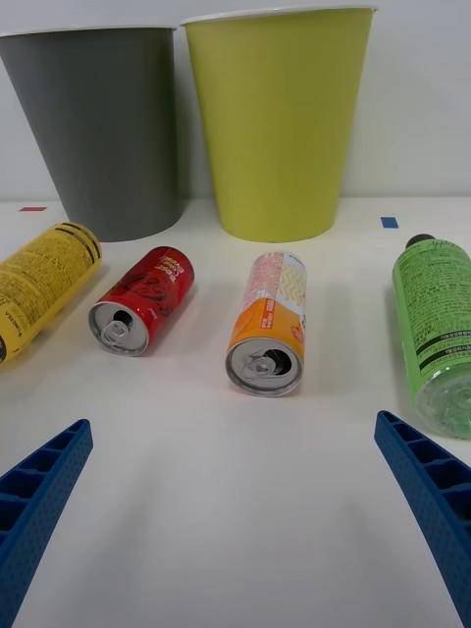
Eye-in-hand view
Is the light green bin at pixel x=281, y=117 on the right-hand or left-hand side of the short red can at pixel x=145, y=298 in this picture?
Right.

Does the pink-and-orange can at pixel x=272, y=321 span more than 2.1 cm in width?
Yep.

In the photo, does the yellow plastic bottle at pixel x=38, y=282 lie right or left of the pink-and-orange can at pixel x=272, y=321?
Left.

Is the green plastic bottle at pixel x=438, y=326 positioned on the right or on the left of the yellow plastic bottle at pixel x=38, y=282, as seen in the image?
Right.

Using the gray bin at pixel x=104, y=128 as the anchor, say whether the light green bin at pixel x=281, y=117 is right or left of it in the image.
Right.

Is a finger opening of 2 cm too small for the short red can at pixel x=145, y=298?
Yep.

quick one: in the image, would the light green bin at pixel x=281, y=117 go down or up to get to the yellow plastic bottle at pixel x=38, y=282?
Down.

